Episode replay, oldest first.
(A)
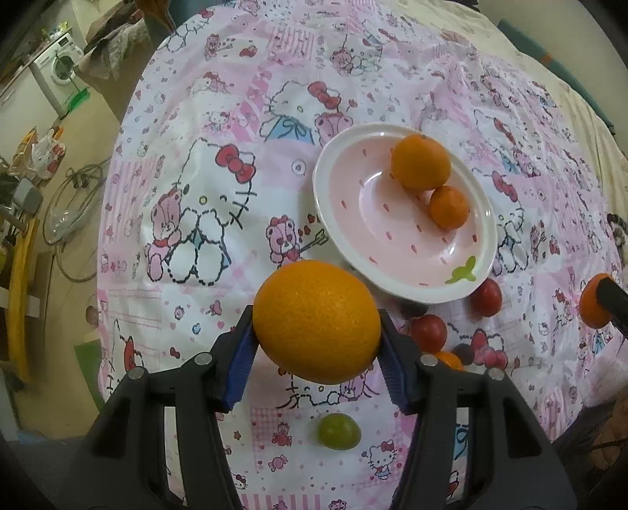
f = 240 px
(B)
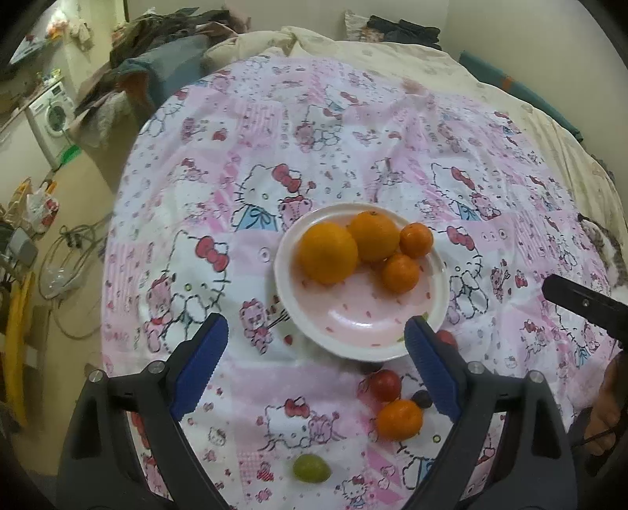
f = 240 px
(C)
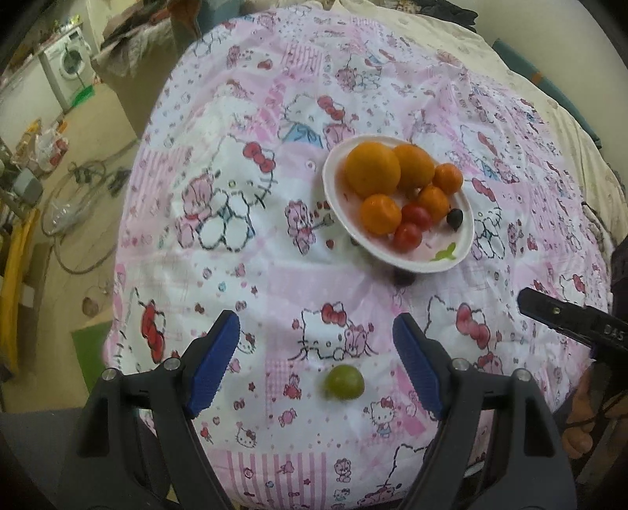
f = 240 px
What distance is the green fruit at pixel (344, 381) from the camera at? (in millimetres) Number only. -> 166
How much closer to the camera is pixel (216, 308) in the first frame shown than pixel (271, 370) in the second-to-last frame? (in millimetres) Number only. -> 39
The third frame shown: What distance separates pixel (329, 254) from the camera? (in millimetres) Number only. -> 231
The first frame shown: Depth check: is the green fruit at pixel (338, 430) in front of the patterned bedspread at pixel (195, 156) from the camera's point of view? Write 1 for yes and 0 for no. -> 1
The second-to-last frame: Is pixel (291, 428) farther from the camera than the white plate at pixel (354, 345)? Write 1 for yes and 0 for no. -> 0
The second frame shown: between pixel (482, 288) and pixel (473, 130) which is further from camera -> pixel (473, 130)
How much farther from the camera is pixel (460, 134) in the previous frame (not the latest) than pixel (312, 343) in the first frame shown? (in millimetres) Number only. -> 380
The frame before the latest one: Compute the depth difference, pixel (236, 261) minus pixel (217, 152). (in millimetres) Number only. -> -95
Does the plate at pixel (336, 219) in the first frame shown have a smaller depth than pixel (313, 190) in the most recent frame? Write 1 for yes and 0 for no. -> 1
